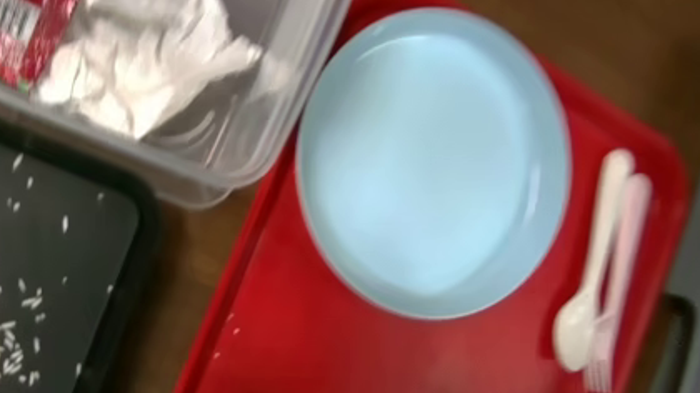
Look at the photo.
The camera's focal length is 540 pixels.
How far from the camera would you say the spot at [274, 62] is (centimetres)? No need to be exact.
27

From the camera's point of view, is the spot at [615, 42] or the spot at [45, 232] farther away?
spot at [615, 42]

What margin of depth does the spot at [625, 124] have over the spot at [387, 252] (centimetres)? No need to be exact.
6

Is the spot at [362, 362] or the spot at [15, 44] the nearer one?
spot at [15, 44]

Measure how far the spot at [15, 44] and the spot at [45, 232] are from each other. I need it in centimetres. No need to be exact.
9

How far is the spot at [274, 62] away from the spot at [615, 42] (centimetres)? No need to be exact.
27

